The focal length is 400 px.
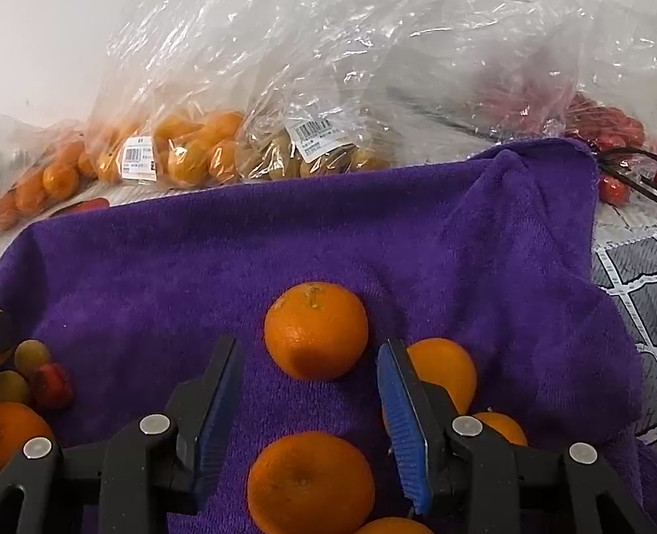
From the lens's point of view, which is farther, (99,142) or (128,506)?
(99,142)

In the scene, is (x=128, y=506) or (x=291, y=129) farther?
(x=291, y=129)

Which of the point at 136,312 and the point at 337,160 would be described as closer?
the point at 136,312

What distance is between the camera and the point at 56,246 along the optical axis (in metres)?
0.236

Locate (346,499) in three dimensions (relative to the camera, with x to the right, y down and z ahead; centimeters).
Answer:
(0.6, 6.8, 10.4)

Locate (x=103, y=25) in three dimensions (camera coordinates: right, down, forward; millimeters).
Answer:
(-227, -242, 304)

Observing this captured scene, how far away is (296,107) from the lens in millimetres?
256

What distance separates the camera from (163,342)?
18.9 cm

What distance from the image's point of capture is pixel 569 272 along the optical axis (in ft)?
0.442

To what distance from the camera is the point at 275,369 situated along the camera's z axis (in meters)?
0.169

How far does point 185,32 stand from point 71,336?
0.243m

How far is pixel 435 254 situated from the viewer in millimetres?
188

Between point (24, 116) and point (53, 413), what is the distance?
41.8 cm

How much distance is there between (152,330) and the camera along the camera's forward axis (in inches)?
7.71

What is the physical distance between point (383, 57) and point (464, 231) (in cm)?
11.3

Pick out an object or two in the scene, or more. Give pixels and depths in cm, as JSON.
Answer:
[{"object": "loose orange", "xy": [317, 330], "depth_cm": 14.9}, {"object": "orange group", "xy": [355, 495], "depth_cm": 10.5}]

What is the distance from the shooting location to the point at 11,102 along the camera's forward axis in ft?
1.177

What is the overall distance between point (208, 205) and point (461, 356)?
163mm
